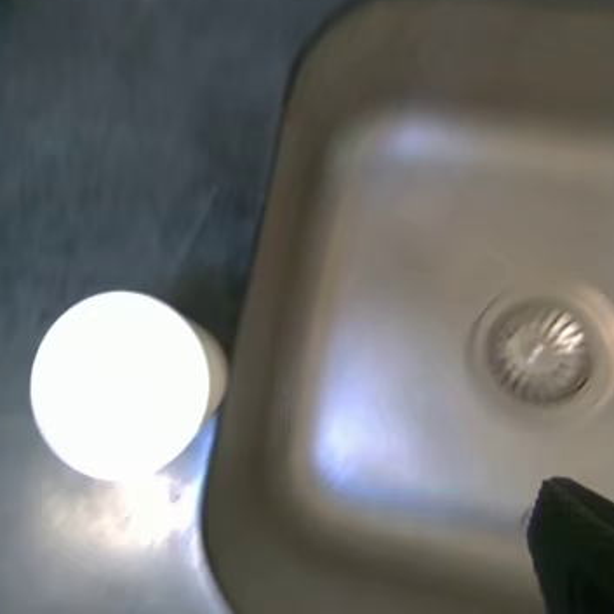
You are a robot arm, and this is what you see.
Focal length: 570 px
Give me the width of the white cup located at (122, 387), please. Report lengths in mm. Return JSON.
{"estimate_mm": 72}
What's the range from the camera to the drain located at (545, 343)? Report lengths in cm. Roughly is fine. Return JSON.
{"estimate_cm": 28}
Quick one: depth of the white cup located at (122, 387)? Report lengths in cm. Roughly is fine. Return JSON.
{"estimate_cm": 22}
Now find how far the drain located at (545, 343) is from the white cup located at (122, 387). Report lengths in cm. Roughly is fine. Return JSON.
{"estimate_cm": 21}
